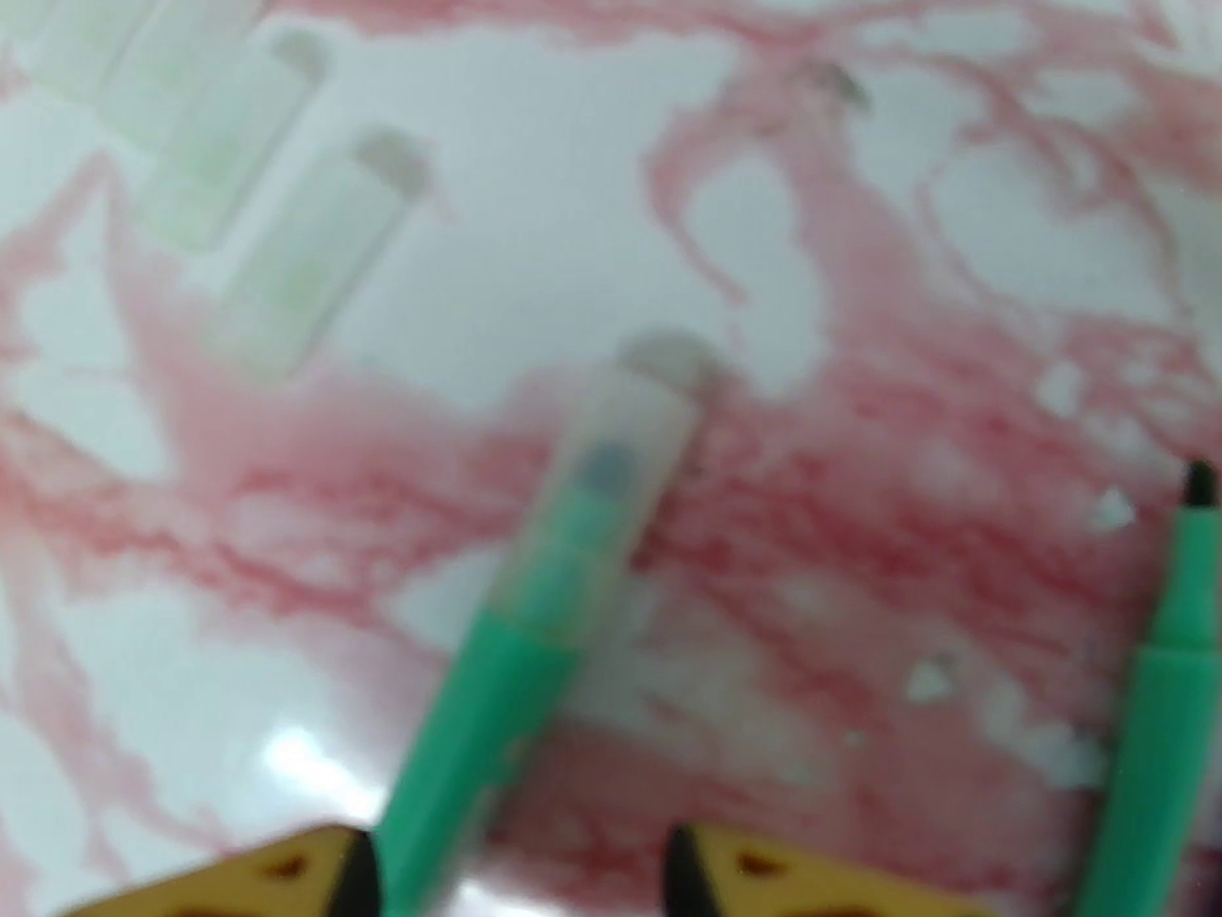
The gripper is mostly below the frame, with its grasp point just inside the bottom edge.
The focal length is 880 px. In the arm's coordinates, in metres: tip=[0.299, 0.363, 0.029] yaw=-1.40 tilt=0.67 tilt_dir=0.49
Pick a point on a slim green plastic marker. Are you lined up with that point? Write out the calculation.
Slim green plastic marker: pixel (1175, 688)
Spot straight below the gripper: (586, 814)
Offset right in the picture ≈ 0.085 m
Offset up in the picture ≈ 0.015 m
Picture right, in the arm's axes = (cos(yaw), sin(yaw)) = (cos(-1.40), sin(-1.40)) = (0.170, -0.985)
Picture up, in the arm's axes = (-sin(yaw), cos(yaw)) = (0.985, 0.170)
Move = offset right * picture right + offset up * picture up = 0.085 * (0.170, -0.985) + 0.015 * (0.985, 0.170) = (0.029, -0.081) m
Target = tip + move = (0.299, 0.363) + (0.029, -0.081) = (0.328, 0.282) m
Length of the move = sqrt(0.029^2 + (-0.081)^2) = 0.086 m
Lined up (within 0.02 m)? 0.086 >= 0.02, so no
